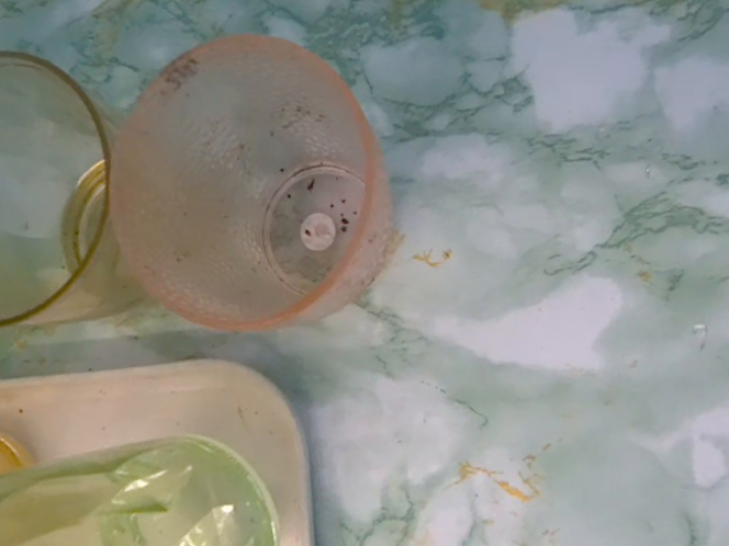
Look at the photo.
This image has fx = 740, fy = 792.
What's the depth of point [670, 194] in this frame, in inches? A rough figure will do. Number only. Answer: 10
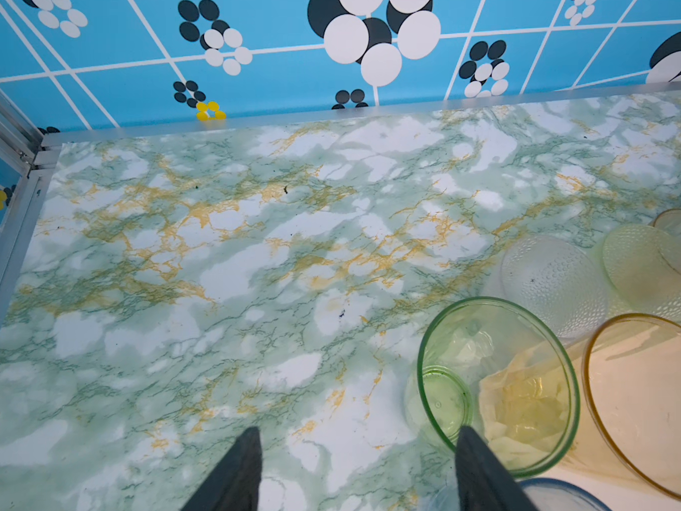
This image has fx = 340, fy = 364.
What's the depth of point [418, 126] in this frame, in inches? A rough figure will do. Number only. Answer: 18
